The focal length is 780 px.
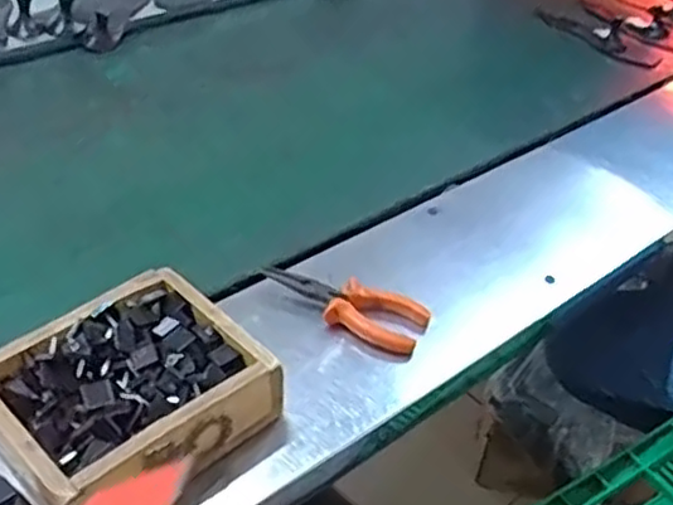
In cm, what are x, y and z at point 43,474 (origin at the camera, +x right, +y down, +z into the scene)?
(-18.6, 14.1, 49.0)

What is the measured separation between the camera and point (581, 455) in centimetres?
126.7

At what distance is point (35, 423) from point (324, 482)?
223 millimetres

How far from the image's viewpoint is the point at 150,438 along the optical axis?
0.51 meters

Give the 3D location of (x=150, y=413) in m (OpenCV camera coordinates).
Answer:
(-0.131, 0.114, 0.546)

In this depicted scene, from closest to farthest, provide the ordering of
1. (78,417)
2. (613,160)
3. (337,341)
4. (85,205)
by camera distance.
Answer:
(78,417) < (337,341) < (85,205) < (613,160)

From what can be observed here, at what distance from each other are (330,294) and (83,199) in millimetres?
299

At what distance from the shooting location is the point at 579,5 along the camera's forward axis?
1.33 metres

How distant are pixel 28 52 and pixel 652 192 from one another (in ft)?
2.77

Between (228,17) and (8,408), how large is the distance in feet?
2.67

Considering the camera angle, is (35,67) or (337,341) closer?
(337,341)

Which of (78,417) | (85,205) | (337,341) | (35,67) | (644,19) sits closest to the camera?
(78,417)

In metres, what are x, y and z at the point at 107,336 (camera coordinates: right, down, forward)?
(-0.171, 0.064, 0.585)

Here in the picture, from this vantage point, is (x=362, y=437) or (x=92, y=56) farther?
(x=92, y=56)

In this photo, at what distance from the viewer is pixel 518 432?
1.31 m

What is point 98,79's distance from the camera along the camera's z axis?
1.06 m

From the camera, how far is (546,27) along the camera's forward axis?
1280 mm

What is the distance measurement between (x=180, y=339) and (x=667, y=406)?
0.62 metres

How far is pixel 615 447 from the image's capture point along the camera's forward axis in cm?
123.1

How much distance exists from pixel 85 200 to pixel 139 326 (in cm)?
26.8

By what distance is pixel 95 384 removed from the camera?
56.9 cm

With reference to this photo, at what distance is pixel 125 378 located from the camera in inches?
22.40

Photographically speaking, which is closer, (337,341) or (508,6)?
(337,341)
